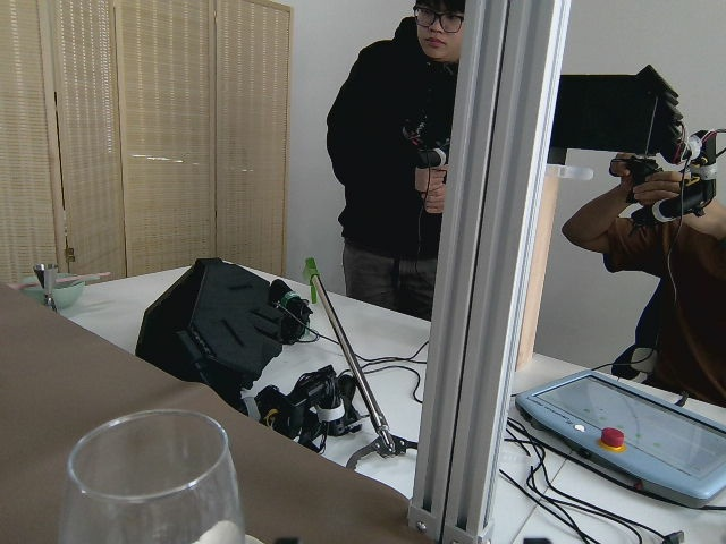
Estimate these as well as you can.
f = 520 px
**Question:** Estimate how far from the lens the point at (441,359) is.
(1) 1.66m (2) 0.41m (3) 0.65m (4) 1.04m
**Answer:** 2

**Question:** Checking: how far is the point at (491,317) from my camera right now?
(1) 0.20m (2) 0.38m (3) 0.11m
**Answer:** 2

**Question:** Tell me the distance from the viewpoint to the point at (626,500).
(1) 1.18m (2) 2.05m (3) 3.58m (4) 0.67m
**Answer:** 4

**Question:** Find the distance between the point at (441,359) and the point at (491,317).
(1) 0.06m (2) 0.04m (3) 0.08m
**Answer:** 1

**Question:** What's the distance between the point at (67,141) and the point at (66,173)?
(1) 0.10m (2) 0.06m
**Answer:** 1

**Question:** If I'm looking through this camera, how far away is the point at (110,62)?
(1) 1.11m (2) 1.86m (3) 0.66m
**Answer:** 2

